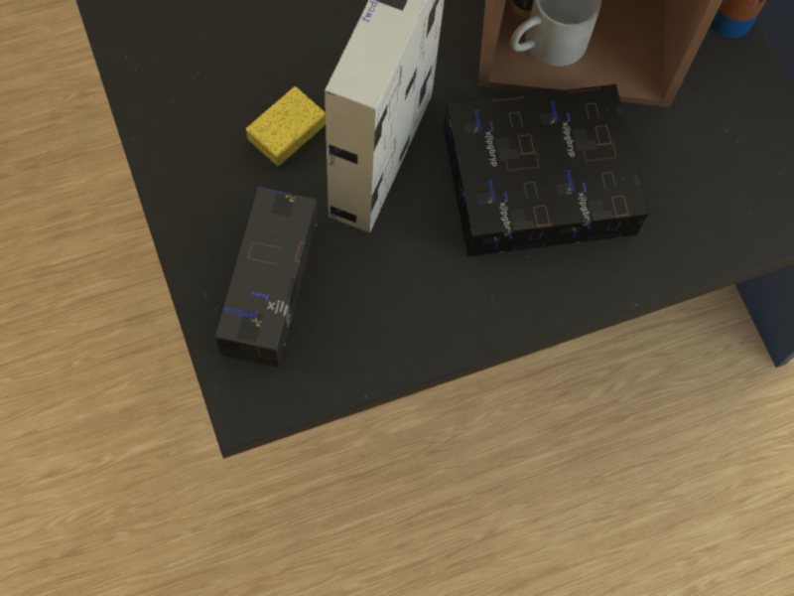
Question: Guess how far the mug at column 556, row 36 is from the lens. (Unit: m) No need to be exact.
Answer: 1.5

Question: Guess how far the point at column 186, row 376 is from the lens. (Unit: m) No need to be exact.
Answer: 2.1

Question: Guess how far the point at column 504, row 22 is from the lens. (Unit: m) No need to be exact.
Answer: 1.6

Question: Guess how far the sponge at column 286, row 127 is from the lens. (Unit: m) No need to be exact.
Answer: 1.5

Question: Guess how far the box at column 378, row 103 is from the lens. (Unit: m) No need to be exact.
Answer: 1.2

Question: Guess how far the point at column 493, row 27 is from the lens. (Unit: m) No need to be exact.
Answer: 1.4

